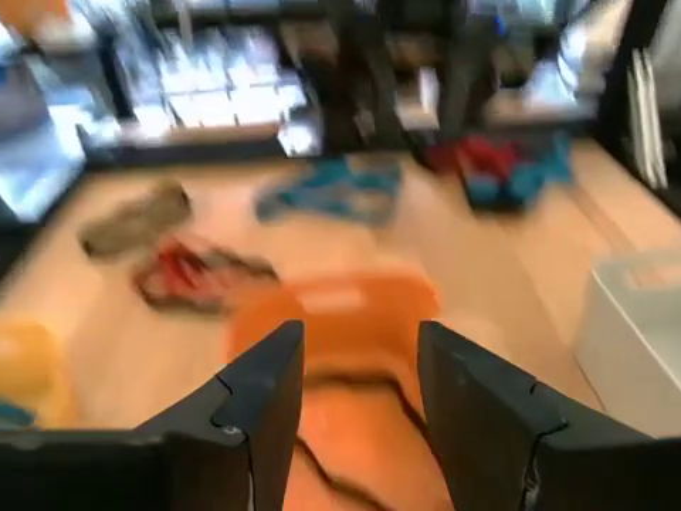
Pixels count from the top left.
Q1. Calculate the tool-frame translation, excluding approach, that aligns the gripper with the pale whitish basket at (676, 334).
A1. Right: 27.3 centimetres and down: 12.5 centimetres.

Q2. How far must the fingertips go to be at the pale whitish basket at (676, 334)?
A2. Around 37.7 centimetres.

